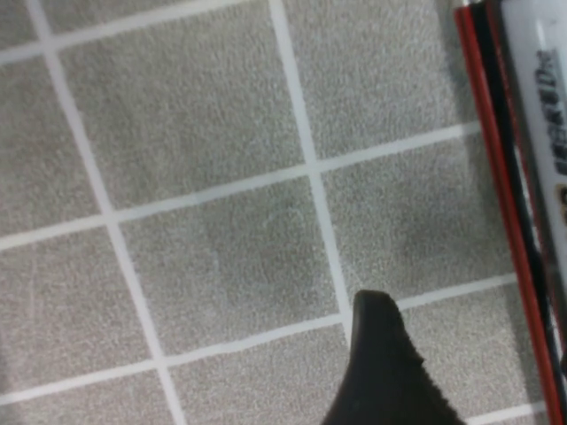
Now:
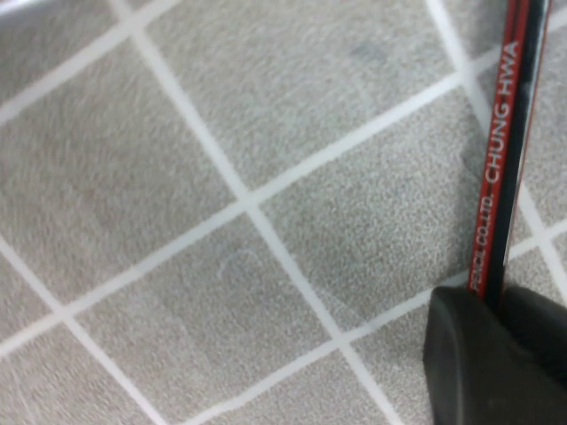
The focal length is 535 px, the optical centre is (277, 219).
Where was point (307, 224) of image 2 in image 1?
[356, 203]
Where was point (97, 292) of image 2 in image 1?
[152, 207]
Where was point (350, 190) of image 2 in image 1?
[400, 184]
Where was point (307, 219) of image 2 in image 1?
[358, 198]
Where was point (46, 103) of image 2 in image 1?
[176, 26]
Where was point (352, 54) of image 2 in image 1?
[439, 70]
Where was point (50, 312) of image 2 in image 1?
[99, 213]
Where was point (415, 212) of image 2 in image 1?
[448, 219]
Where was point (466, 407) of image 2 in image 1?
on the gripper
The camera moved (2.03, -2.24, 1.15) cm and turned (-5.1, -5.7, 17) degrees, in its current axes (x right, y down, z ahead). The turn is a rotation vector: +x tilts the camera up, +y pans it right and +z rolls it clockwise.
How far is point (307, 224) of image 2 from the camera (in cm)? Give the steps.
In image 1: (356, 203)
Lens distortion: small
Corrected for the turn = (356, 203) rotated by (5.1, 5.7, -17) degrees = (396, 124)
Shift in y = 124 - 224 = -100 px
Pixels from centre = 124 - 219 = -95 px
Depth = (focal length * move down - pixels from centre * move ahead) / shift = (535 * (-2.24) - (-95) * 1.15) / (-100) = (-1198.4 - (-109.25)) / (-100) = -1089.15 / (-100) = 10.9 cm
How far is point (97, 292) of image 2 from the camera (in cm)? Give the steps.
In image 1: (152, 207)
Lens distortion: small
Corrected for the turn = (152, 207) rotated by (5.1, 5.7, -17) degrees = (201, 189)
Shift in x = 201 - 97 = 104 px
Pixels from centre = 201 - 277 = -76 px
Depth = (focal length * move right - pixels from centre * move ahead) / shift = (535 * 2.03 - (-76) * 1.15) / 104 = (1086.05 - (-87.4)) / 104 = 1173.45 / 104 = 11.3 cm
